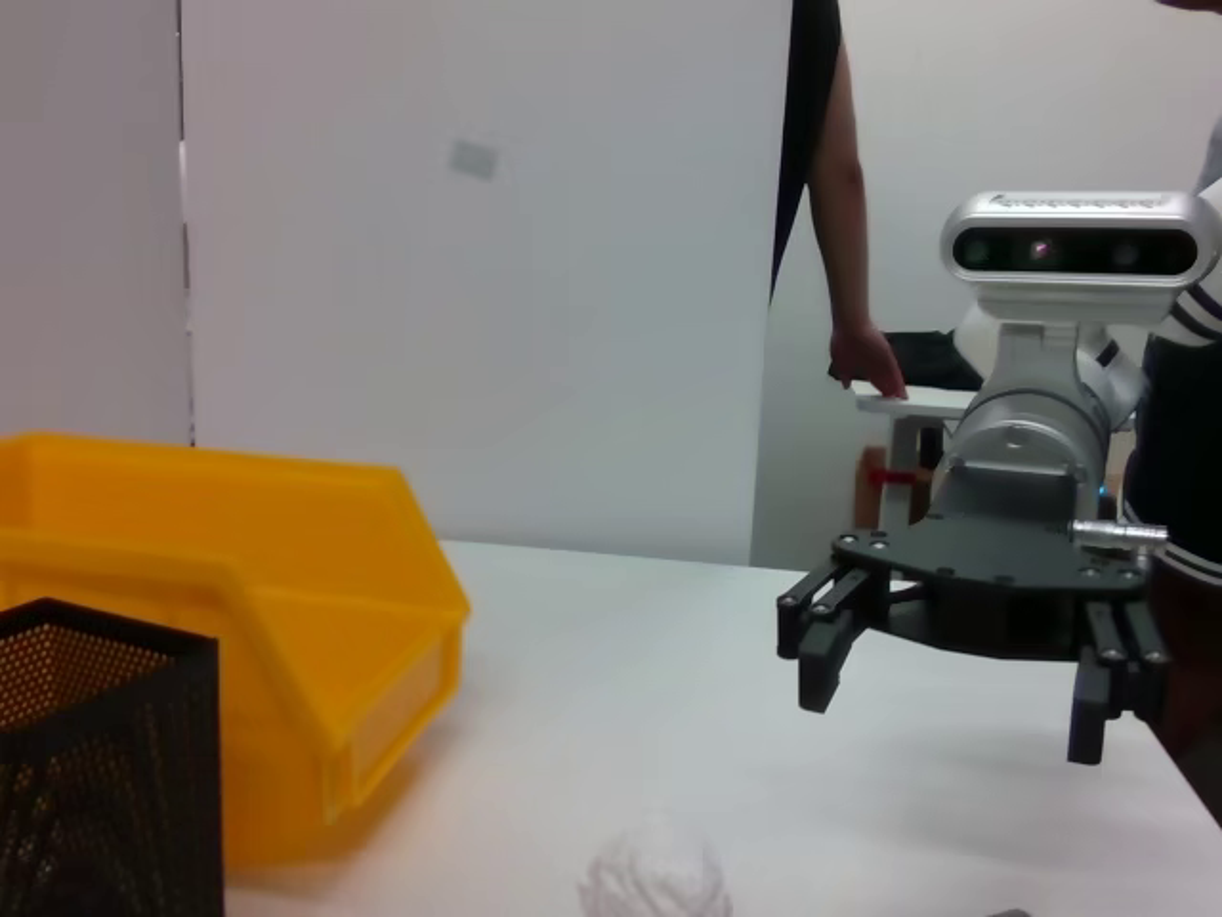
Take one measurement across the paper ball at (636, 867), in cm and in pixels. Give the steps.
Real size ≈ 4.9 cm
Edge pixels: (587, 867), (720, 867)
Apparent size = 720 − 587 = 133 px
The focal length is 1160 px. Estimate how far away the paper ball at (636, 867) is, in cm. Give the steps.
Distance from the camera = focal length × real size ÷ apparent size = 1160 × 4.9 ÷ 133 = 42.7 cm
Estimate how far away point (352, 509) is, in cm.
50.7
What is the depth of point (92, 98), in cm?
68.3
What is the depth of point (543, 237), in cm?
78.5
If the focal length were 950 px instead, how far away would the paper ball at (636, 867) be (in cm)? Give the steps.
Distance from the camera = focal length × real size ÷ apparent size = 950 × 4.9 ÷ 133 = 35.0 cm
